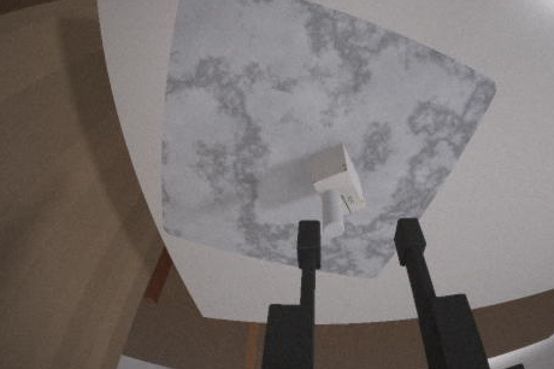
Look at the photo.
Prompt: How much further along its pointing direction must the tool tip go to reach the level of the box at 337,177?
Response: 162 mm or so.

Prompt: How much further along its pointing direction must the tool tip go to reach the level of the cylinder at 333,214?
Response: 120 mm or so.

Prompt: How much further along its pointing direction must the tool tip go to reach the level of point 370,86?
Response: 224 mm or so.

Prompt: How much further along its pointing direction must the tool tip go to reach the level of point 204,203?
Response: 221 mm or so.

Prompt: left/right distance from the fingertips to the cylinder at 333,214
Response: 7 mm to the left or so.

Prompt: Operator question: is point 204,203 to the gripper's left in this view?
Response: Yep

